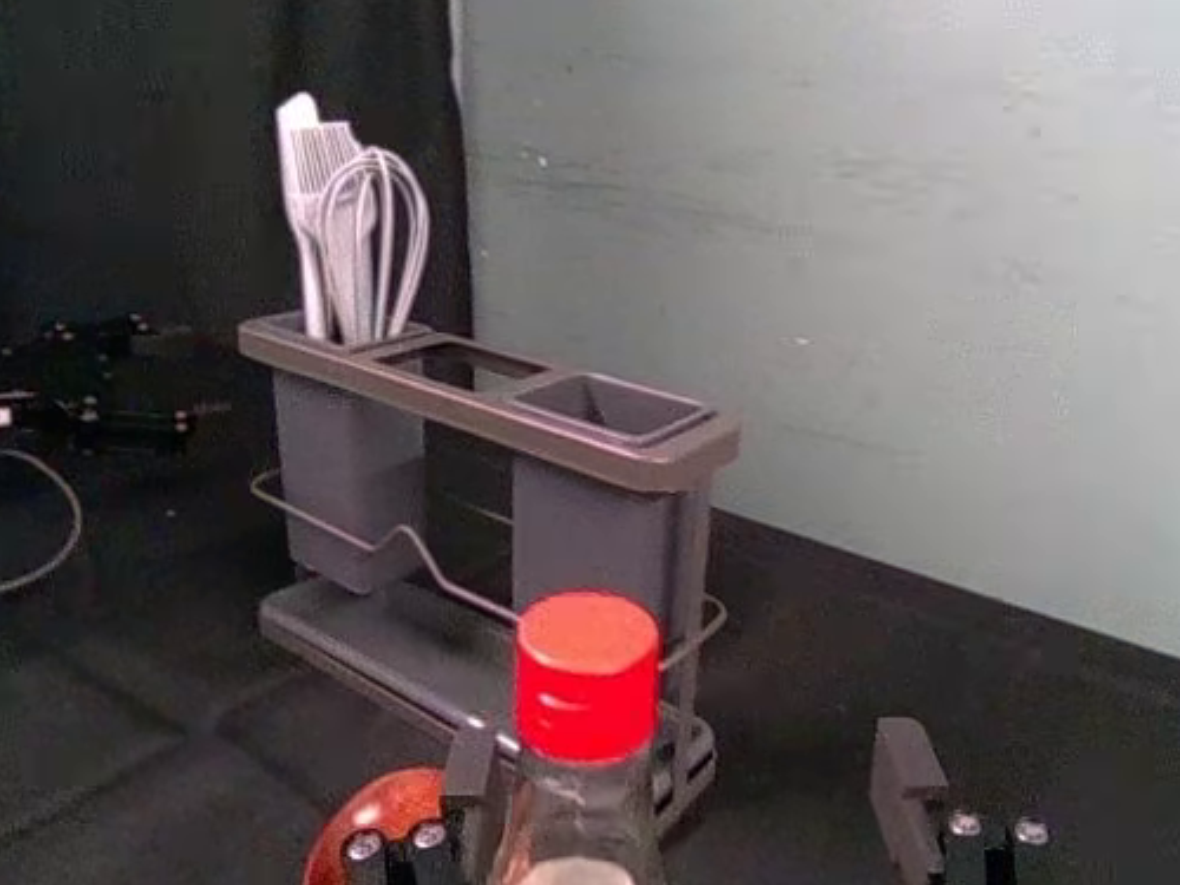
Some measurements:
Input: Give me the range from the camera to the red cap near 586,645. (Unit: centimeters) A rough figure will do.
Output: roughly 18 centimeters
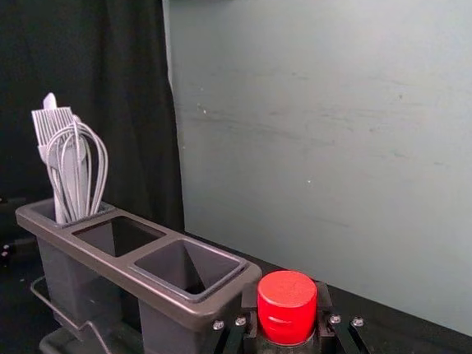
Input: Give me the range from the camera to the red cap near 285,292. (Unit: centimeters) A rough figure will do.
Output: roughly 14 centimeters
